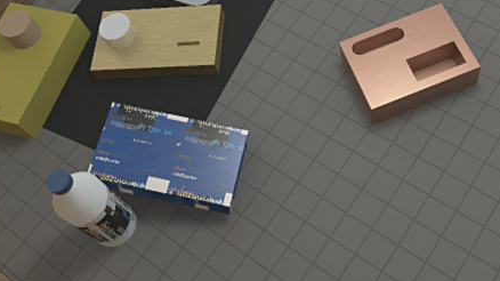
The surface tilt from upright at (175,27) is 90°.
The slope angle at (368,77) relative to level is 0°.
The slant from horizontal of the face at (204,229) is 0°.
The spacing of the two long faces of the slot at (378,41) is 0.025m.
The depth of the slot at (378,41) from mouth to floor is 0.037m.
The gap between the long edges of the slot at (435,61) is 0.042m.
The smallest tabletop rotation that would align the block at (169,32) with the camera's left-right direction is 4°.
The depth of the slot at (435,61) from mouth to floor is 0.049m.
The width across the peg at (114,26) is 0.054m.
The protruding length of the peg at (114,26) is 0.030m.
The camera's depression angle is 63°.
